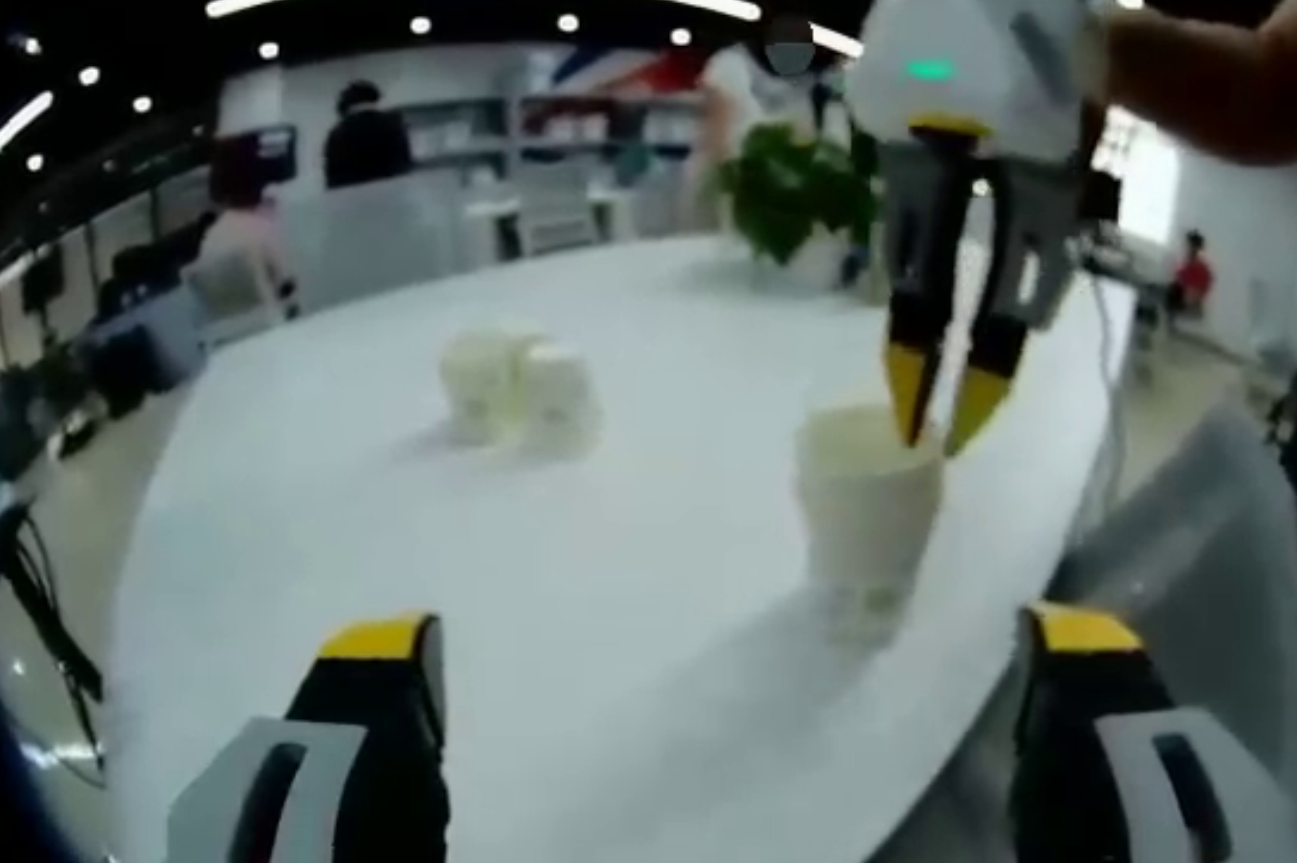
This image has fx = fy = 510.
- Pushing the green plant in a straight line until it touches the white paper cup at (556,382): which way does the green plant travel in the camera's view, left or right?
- Left.
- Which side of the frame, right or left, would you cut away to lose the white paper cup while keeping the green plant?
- Left.
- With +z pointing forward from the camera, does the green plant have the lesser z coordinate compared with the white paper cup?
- No.
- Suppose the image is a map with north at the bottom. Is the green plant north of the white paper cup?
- No.
